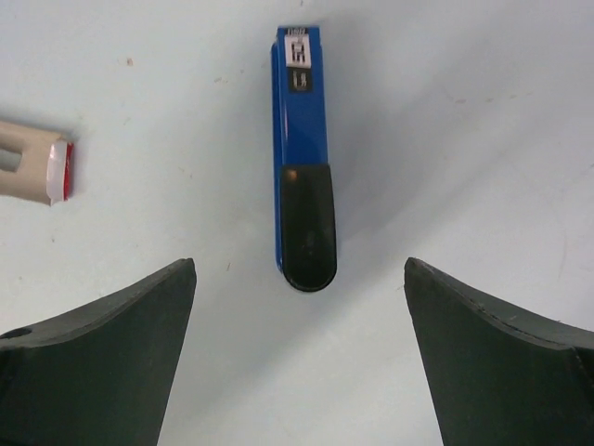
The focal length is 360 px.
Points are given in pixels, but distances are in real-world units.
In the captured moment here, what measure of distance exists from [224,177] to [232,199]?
0.050ft

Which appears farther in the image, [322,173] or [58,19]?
[58,19]

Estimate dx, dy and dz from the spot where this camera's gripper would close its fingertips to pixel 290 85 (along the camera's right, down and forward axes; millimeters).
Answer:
(-4, -91, 44)

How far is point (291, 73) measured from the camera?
194 millimetres

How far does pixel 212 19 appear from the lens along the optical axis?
0.748 feet

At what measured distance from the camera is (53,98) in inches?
8.99

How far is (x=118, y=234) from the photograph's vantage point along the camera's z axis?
0.236 metres

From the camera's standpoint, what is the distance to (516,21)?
23.4 centimetres

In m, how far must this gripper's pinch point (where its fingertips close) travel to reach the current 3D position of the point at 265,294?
0.100

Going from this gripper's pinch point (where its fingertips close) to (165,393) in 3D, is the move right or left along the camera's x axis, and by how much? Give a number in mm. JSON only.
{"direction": "left", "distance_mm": 43}

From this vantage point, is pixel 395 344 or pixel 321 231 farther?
pixel 395 344

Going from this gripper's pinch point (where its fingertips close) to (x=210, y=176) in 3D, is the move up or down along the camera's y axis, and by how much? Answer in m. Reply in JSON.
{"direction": "up", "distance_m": 0.049}

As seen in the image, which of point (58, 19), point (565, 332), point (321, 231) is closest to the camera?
point (565, 332)

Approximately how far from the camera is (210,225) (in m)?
0.238

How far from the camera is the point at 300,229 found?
0.180m

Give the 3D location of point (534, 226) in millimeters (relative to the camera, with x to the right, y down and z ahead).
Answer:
(160, 0, 246)

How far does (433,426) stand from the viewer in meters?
0.256

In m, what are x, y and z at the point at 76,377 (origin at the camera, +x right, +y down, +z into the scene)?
(-0.045, 0.030, 0.071)

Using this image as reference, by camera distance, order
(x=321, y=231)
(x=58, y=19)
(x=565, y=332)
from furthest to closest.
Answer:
(x=58, y=19) → (x=321, y=231) → (x=565, y=332)

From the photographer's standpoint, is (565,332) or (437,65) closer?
(565,332)

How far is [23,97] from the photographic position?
8.96 inches

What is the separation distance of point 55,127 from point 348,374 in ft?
0.830

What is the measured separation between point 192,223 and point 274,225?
0.175 feet

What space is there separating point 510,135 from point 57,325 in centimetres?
26.5

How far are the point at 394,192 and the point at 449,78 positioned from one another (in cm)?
8.2

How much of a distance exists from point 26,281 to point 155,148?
123 mm

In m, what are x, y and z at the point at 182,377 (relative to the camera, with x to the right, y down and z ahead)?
(-0.081, 0.103, 0.245)
